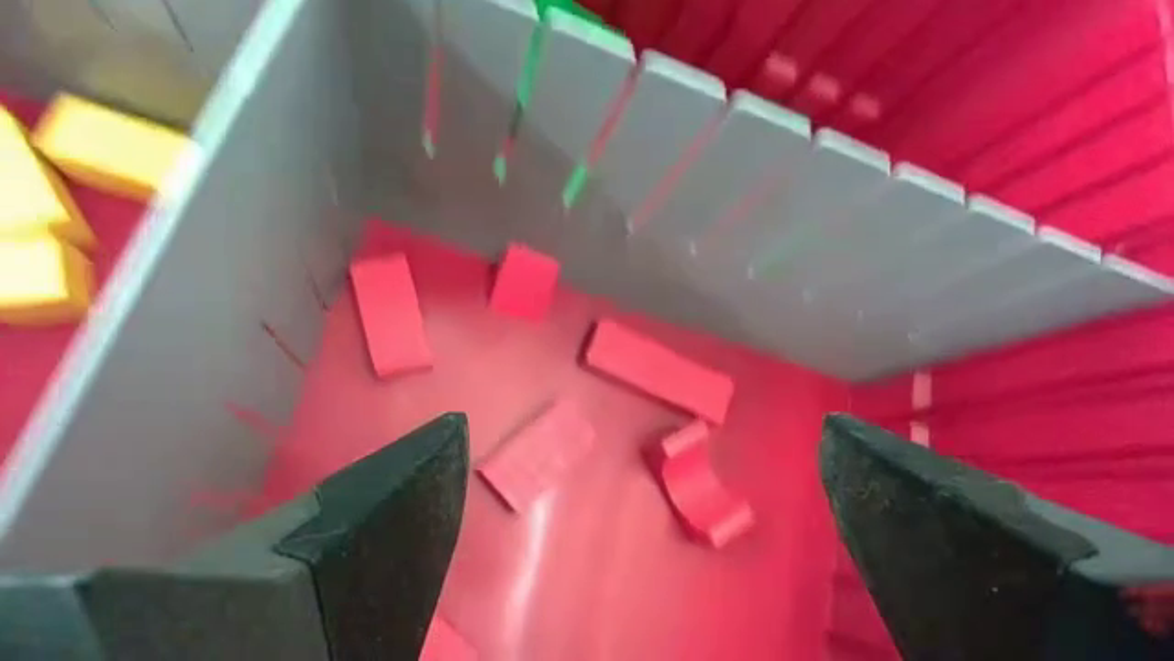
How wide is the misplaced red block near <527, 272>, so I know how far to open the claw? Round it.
3 cm

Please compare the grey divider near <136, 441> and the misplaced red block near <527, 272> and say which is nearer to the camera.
the grey divider

